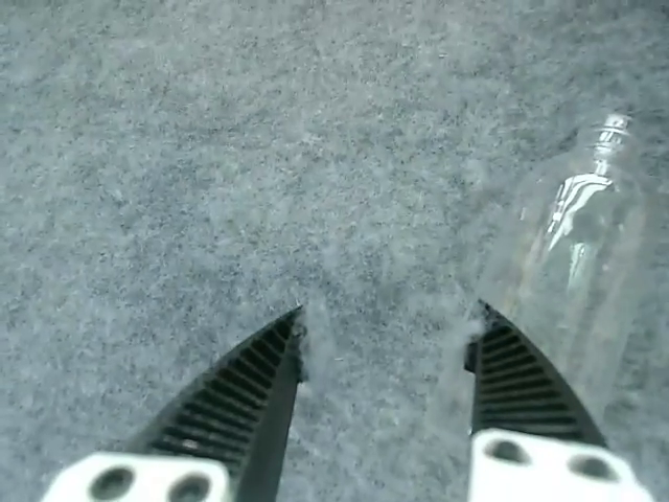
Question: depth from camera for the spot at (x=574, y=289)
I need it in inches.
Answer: approximately 6.1 in

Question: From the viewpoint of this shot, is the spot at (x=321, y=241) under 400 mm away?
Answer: yes

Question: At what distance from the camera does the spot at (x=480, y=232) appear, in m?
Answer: approximately 0.168 m

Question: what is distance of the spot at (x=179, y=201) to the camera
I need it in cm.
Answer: approximately 20.2 cm

